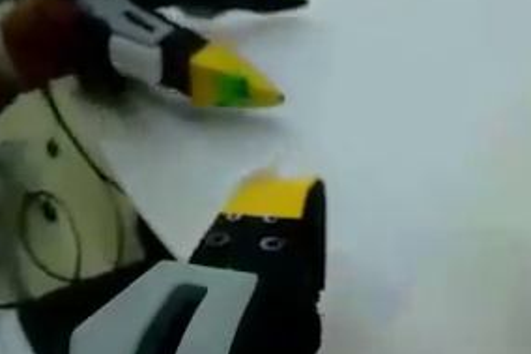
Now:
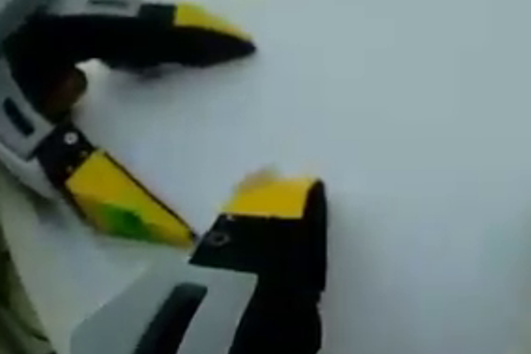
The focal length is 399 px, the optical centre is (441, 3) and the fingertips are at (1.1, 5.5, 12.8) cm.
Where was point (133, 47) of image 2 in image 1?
out of view
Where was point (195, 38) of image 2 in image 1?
out of view
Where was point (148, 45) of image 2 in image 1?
out of view
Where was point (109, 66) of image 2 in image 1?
[185, 13]
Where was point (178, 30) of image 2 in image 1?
out of view
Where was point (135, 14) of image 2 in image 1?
out of view
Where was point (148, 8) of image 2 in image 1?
out of view
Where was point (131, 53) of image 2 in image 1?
[212, 1]
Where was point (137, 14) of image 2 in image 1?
out of view
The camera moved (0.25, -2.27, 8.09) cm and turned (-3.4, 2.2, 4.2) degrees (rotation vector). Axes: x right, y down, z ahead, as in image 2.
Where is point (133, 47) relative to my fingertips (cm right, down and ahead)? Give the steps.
In image 1: out of view, so can't triangulate
Estimated depth ≈ 16.7 cm
Right of the camera ≈ -16.7 cm
Down from the camera ≈ 2.4 cm
Offset = (right, down, depth) - fingertips = (-16.7, 2.4, 16.7) - (1.1, 5.5, 12.8) = (-17.8, -3.1, 3.9) cm
Between the fingers? no
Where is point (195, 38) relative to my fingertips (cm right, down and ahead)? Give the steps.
In image 1: out of view, so can't triangulate
Estimated depth ≈ 18.1 cm
Right of the camera ≈ -13.0 cm
Down from the camera ≈ 1.8 cm
Offset = (right, down, depth) - fingertips = (-13.0, 1.8, 18.1) - (1.1, 5.5, 12.8) = (-14.1, -3.7, 5.3) cm
Between the fingers? no
